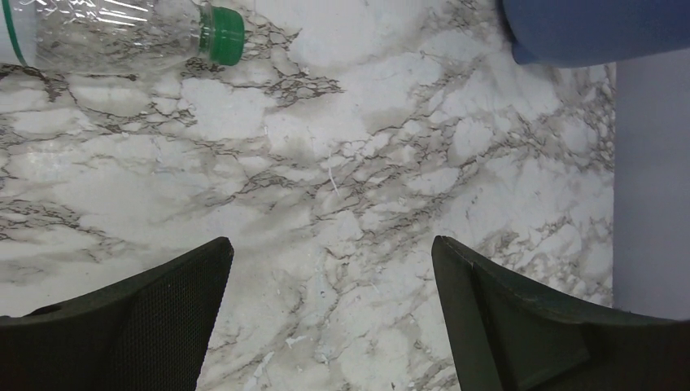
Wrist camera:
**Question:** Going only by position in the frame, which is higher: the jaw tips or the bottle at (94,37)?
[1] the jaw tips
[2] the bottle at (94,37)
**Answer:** 2

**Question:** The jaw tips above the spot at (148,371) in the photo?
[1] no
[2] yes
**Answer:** 2

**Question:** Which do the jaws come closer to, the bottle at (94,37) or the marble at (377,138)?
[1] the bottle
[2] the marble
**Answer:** 1

